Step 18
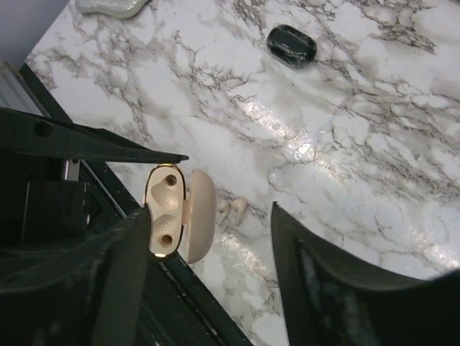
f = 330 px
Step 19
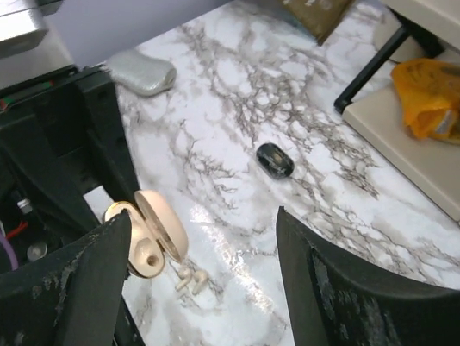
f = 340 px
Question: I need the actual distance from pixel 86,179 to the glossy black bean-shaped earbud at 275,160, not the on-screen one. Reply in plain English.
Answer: In the real scene, pixel 86,179 and the glossy black bean-shaped earbud at 275,160 are separated by 32.3 centimeters, point to point.

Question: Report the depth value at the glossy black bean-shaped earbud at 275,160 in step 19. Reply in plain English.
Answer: The camera is separated from the glossy black bean-shaped earbud at 275,160 in step 19 by 51.7 centimeters.

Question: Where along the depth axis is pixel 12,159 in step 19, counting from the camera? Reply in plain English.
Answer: The distance between the lens and pixel 12,159 in step 19 is 17.4 centimeters.

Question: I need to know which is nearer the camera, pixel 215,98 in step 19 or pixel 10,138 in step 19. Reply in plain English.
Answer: Between pixel 215,98 in step 19 and pixel 10,138 in step 19, the one more in the foreground is pixel 10,138 in step 19.

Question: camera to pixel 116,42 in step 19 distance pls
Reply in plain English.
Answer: Measured from the camera, pixel 116,42 in step 19 is 72.4 centimeters away.

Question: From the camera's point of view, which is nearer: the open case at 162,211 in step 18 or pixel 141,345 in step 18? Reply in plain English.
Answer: From the camera's viewpoint, the closer of the open case at 162,211 in step 18 and pixel 141,345 in step 18 is the open case at 162,211 in step 18.

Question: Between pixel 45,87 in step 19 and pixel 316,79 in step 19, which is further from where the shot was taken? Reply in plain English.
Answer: Between pixel 316,79 in step 19 and pixel 45,87 in step 19, the object deeper in the scene is pixel 316,79 in step 19.

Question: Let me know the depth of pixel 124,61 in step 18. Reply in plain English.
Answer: The estimated depth of pixel 124,61 in step 18 from the camera is 51.2 centimeters.

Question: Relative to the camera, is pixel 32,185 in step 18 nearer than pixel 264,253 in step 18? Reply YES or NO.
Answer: YES.

